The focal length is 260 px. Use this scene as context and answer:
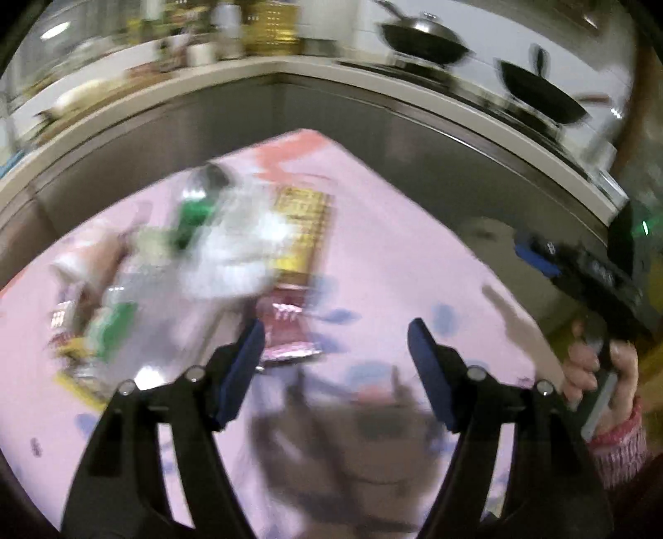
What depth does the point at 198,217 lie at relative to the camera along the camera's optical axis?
17.0cm

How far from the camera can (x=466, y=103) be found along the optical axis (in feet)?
1.46

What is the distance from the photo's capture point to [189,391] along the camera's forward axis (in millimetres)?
65

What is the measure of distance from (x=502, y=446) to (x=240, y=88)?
88.3 cm

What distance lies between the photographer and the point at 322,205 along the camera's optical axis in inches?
10.93

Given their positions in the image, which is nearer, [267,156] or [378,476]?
[378,476]

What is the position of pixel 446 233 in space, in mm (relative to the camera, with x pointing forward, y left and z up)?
(308, -142, 39)

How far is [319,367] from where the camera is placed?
196mm

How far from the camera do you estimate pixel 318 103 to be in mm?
630

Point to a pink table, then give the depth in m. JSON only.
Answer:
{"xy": [394, 248], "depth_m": 0.287}

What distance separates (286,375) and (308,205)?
176mm

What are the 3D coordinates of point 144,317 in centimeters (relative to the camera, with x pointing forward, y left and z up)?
(19.0, 18.1, -5.2)

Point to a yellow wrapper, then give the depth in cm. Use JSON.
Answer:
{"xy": [307, 224], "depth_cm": 25.6}

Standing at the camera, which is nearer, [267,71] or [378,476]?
[378,476]

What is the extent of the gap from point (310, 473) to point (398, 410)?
0.09 m

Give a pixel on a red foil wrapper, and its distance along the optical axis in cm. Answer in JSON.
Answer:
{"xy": [285, 331], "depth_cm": 18.5}

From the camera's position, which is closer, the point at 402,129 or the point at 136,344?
the point at 136,344

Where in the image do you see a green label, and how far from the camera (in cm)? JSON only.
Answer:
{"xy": [198, 207], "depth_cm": 16.8}

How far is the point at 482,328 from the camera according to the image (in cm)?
23.8

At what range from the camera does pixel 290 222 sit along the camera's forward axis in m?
0.25

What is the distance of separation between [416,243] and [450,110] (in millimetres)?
367
